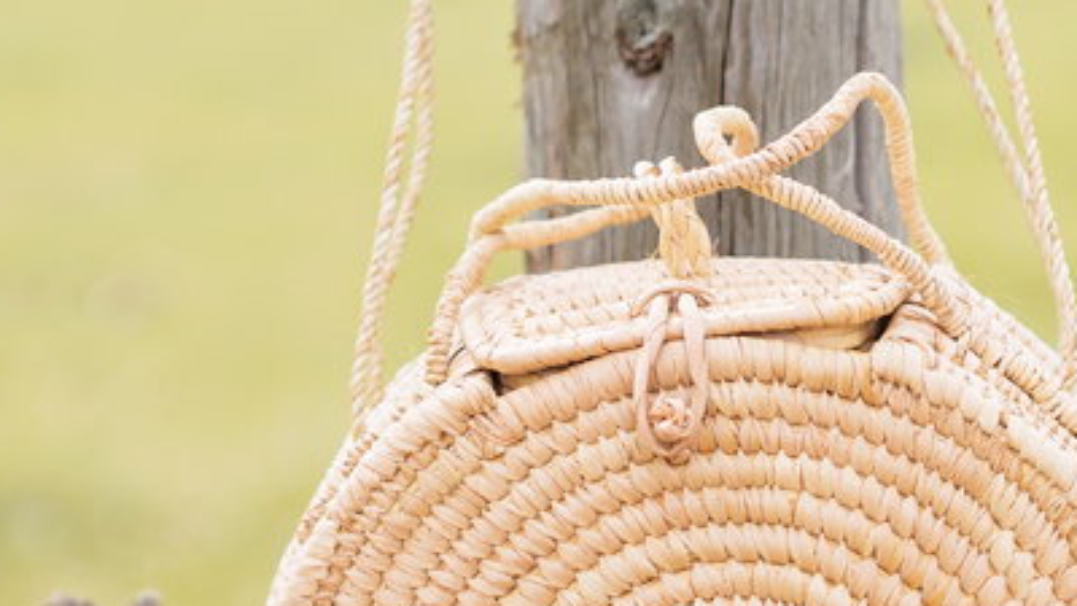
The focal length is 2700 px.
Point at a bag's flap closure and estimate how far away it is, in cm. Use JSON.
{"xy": [626, 297], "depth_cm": 68.1}
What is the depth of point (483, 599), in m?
0.666
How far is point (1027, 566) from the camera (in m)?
0.665
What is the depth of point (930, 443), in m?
0.658
